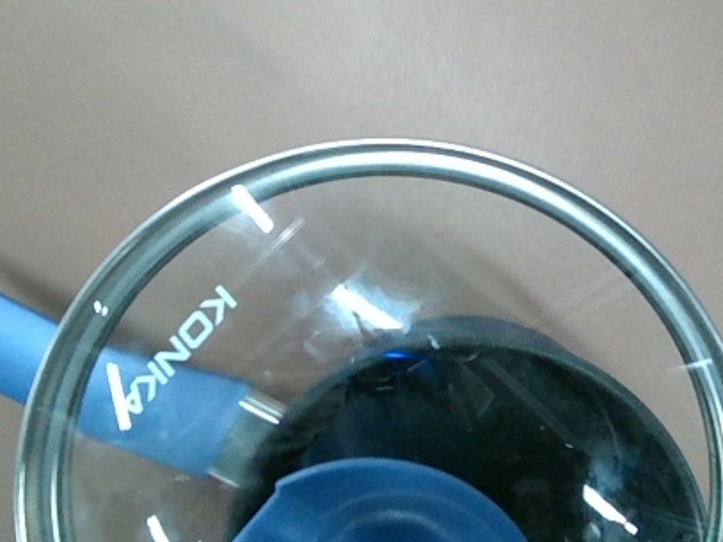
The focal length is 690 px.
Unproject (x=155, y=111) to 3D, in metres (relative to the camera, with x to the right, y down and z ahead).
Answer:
(-0.092, -0.072, 0.320)

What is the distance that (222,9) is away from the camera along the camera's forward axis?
313mm

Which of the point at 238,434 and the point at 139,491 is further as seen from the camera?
the point at 139,491

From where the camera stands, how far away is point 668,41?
29.1 centimetres

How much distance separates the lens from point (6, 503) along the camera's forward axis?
0.343 m

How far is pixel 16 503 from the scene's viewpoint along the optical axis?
6.55 inches

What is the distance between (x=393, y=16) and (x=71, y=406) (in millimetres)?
215

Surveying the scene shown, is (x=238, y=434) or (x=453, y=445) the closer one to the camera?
(x=453, y=445)

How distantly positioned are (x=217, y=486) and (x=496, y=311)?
138 mm

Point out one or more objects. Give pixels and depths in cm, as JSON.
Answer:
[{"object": "pot", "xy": [540, 425], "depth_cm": 17.2}]

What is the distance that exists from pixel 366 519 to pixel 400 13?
246 mm

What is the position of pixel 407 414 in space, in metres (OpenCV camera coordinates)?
(0.011, 0.035, 0.167)

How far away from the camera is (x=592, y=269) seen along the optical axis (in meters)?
0.300

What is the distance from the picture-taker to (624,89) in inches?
11.62

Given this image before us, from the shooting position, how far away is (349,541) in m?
0.114

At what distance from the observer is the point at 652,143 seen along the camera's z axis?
29.5 cm

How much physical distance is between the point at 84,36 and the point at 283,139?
0.101 meters

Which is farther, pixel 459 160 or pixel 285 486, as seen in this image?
pixel 459 160
